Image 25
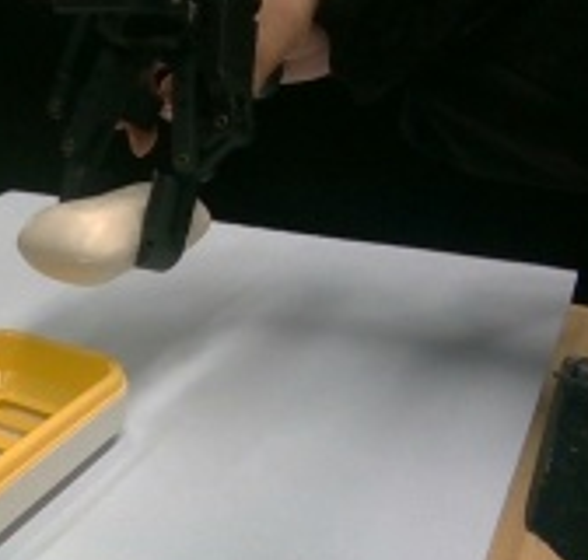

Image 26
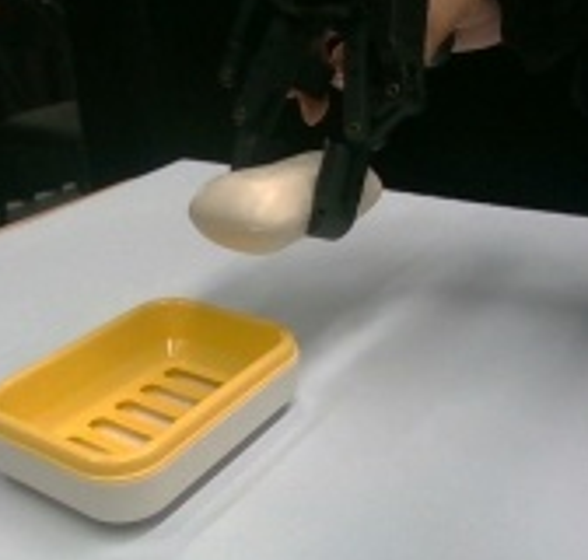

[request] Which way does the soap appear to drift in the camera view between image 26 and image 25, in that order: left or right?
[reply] left
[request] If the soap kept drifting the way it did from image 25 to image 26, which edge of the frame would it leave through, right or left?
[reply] right
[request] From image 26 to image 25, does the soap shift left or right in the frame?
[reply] left
